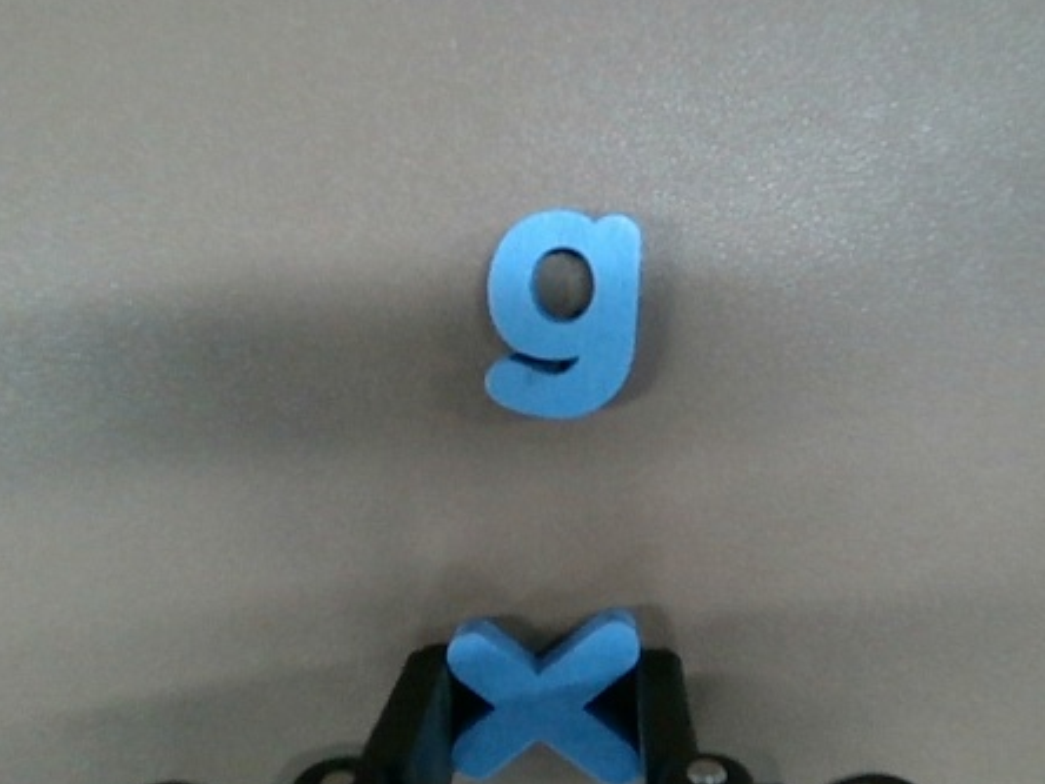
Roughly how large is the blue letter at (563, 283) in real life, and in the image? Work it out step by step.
Physical size: about 3.2 cm
Edge pixels: (560, 418), (565, 211)
Size in the image = sqrt((565 - 560)^2 + (418 - 211)^2) = 207 px
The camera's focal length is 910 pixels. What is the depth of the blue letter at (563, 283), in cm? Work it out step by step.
Depth = focal length * physical size / size in the image = 910 * 3.2 / 207 = 14.1 cm
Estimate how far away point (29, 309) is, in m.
0.15
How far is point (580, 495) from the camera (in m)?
0.15
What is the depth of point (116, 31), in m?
0.14
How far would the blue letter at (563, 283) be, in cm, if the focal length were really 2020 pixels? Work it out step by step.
Depth = focal length * physical size / size in the image = 2020 * 3.2 / 207 = 31.2 cm
